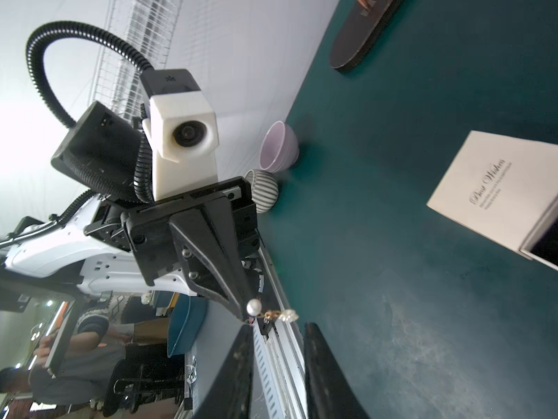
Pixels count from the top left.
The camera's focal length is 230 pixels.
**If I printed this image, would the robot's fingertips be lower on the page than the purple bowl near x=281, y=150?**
Yes

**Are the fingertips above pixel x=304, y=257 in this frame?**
No

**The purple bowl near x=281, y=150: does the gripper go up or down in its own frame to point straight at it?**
Down

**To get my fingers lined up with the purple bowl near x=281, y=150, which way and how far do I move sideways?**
2.2 cm to the right

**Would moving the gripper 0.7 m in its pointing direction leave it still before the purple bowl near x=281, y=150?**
No

